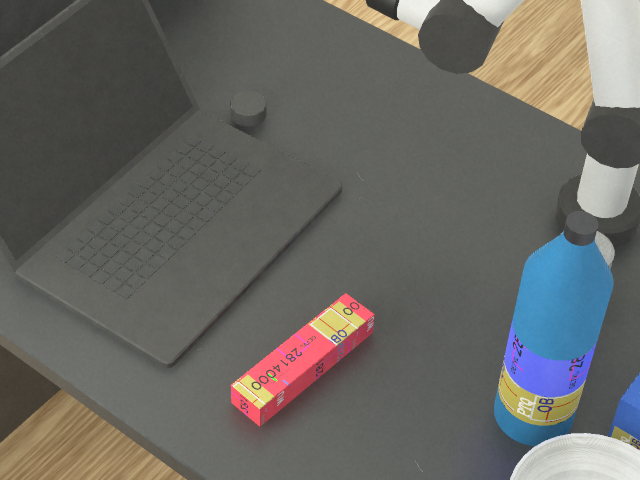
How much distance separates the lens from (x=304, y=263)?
1609mm

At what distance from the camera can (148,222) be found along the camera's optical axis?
1.629m

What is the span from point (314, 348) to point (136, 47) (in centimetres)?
47.5

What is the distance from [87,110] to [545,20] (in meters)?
1.618

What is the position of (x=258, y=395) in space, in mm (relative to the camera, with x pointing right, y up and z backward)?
(-66, -168, -1434)

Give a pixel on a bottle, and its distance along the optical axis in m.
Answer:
(553, 334), 1.298 m

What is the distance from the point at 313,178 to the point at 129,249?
255mm

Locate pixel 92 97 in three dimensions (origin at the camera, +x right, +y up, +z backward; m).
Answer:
(-0.281, 0.176, -1.636)

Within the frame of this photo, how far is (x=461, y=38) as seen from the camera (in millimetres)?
1441

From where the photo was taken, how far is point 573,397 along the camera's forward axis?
1389mm

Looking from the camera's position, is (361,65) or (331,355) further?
(361,65)

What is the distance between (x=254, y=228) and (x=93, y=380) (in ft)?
0.928

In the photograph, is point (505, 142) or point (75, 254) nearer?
point (75, 254)

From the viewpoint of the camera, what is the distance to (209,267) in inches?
62.38

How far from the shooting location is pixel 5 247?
156.0cm

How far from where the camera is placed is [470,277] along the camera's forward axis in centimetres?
160.1

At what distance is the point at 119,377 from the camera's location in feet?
4.883

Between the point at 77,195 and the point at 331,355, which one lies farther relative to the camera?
the point at 77,195
